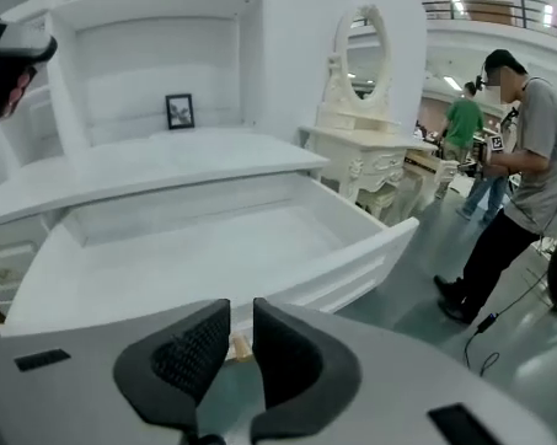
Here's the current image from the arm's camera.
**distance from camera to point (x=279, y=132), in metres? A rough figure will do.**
It's 1.01 m away.

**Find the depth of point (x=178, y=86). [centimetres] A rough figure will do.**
It's 62 cm away.

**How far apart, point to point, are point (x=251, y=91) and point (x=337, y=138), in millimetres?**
About 466 mm.

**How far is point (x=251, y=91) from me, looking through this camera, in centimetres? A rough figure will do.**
Depth: 67 cm.

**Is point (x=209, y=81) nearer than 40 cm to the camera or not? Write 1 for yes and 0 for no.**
0

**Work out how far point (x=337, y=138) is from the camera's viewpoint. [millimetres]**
Maybe 870 mm.

